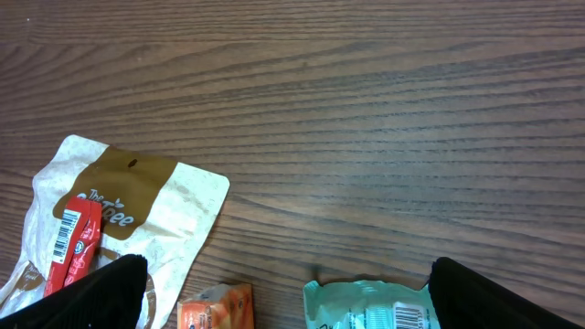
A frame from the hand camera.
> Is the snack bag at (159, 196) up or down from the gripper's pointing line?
down
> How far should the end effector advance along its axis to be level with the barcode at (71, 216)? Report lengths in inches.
3.5
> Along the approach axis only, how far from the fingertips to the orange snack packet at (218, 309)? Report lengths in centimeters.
3.2
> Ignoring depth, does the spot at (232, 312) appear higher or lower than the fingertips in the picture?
lower
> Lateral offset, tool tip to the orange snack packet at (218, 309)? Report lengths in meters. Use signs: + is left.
+0.036
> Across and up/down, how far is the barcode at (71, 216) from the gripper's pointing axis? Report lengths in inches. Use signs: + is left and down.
+5.7, +1.6
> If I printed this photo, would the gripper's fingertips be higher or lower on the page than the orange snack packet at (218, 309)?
higher
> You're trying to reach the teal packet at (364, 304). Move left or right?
right
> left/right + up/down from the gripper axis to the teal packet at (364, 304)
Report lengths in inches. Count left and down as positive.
-1.6, +2.7
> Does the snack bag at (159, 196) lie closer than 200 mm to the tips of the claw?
yes
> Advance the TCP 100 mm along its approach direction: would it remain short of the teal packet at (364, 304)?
no
